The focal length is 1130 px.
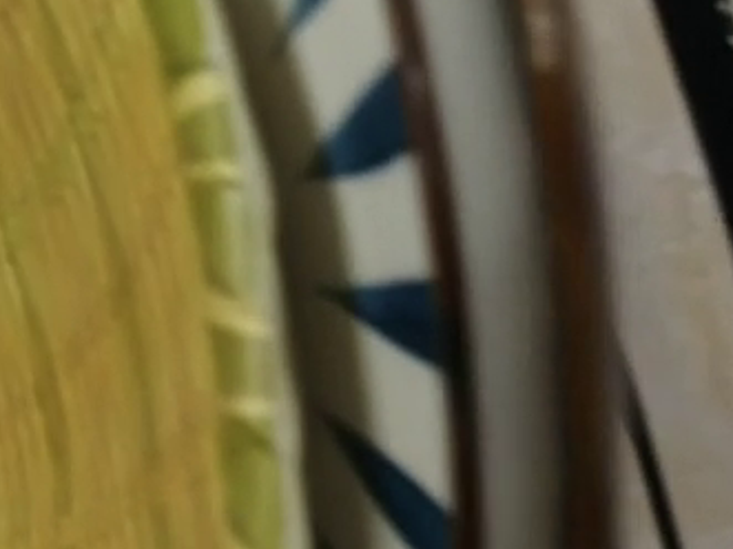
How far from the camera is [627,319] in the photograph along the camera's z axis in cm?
29.9

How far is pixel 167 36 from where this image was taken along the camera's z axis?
0.335 ft

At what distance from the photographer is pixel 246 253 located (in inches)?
3.84

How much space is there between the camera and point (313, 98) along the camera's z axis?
0.374ft

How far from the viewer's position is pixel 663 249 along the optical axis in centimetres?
30.7

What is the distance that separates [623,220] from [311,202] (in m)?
0.204

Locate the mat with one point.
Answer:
(63, 286)

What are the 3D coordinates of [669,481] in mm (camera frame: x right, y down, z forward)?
(80, 55, 291)

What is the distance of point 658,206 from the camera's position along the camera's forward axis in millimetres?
310

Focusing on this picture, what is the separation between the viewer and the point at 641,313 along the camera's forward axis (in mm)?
300

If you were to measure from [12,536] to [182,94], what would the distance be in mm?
141

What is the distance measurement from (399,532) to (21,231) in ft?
0.365

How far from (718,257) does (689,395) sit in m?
0.042

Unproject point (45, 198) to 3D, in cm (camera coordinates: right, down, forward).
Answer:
(-5.4, -1.2, 18.8)

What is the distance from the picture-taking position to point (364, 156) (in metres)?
0.108
